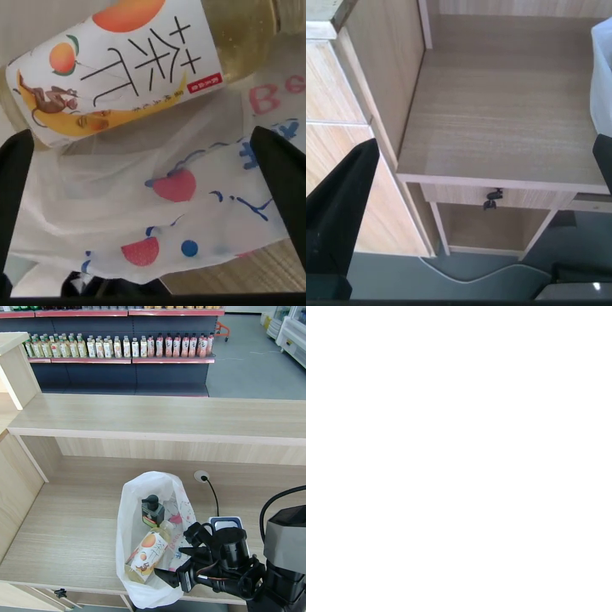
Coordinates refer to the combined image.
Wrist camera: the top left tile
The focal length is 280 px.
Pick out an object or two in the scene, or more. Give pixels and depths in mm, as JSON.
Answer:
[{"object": "bottle", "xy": [120, 63], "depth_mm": 130}]

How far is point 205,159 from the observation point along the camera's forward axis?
158mm

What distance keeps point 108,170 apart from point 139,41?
8.1cm

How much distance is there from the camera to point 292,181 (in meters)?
0.097

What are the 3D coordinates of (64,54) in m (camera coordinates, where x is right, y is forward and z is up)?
(-0.044, 0.134, 0.049)

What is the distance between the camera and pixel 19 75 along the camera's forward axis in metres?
0.140

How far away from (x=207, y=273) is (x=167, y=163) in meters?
0.065

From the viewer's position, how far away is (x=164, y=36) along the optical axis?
0.404 feet

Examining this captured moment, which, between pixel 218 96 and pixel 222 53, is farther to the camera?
pixel 218 96

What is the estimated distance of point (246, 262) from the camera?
0.504ft

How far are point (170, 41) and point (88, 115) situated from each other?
56 mm

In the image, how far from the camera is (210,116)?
170 millimetres

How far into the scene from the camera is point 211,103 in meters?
0.171

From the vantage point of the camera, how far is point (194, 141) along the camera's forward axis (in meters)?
0.169

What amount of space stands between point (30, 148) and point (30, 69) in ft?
0.175

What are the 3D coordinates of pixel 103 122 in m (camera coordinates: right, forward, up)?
(-0.027, 0.149, 0.017)
